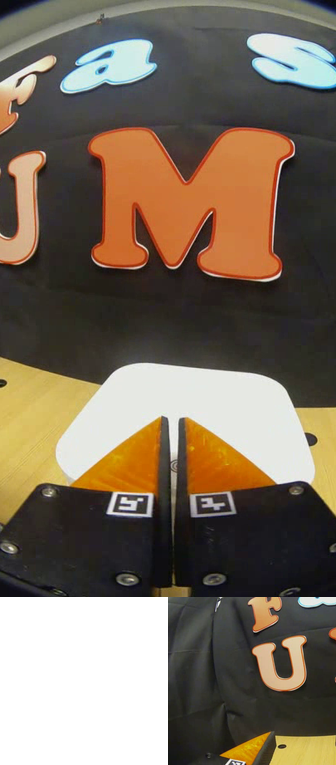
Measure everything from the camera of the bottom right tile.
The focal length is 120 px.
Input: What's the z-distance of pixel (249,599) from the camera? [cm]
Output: 64.2 cm.
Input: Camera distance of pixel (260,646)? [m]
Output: 0.628 m.
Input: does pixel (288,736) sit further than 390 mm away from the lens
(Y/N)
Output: Y.
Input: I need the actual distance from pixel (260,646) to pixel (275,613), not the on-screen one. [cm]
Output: 21.8 cm.
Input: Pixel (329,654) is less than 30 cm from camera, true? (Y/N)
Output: N.
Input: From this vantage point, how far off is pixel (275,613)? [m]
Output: 0.561 m.
